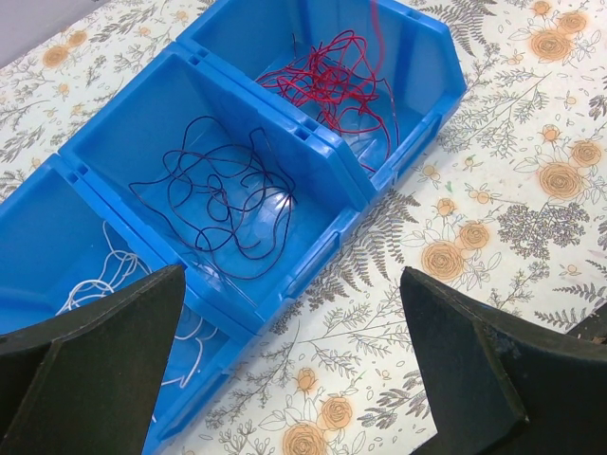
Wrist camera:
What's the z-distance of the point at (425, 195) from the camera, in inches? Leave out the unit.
15.2
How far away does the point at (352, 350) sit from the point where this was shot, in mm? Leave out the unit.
350
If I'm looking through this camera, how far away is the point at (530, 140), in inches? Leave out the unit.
15.3
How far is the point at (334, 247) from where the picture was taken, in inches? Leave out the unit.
13.6
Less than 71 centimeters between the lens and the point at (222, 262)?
Yep.
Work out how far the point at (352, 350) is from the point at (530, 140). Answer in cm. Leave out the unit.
28.8
